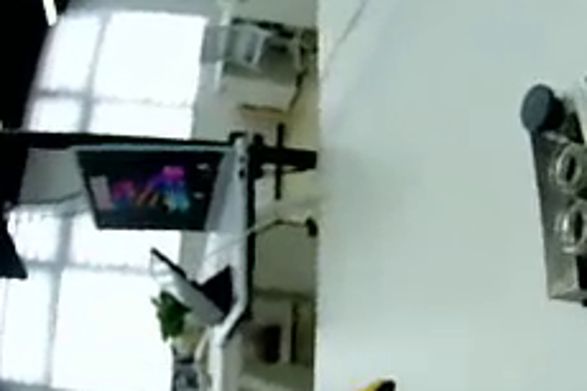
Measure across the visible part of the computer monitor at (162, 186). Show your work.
True size ~ 22.4 cm
Edge pixels: (84, 184), (214, 188)
Apparent size = sqrt((214 - 84)**2 + (188 - 184)**2) = 130 px
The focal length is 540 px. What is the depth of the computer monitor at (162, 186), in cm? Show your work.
Distance from the camera = focal length * true size / apparent size = 540 * 22.4 / 130 = 93.0 cm
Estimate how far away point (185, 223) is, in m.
1.061
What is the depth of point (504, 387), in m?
0.285
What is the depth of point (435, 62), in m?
0.406
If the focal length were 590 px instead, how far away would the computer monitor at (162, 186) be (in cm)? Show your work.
Distance from the camera = focal length * true size / apparent size = 590 * 22.4 / 130 = 101.7 cm
